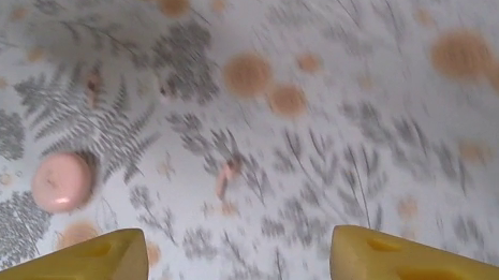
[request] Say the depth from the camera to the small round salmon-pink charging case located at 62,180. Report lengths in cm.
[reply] around 33.2 cm
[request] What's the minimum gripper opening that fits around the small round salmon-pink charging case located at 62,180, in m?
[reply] around 0.048 m
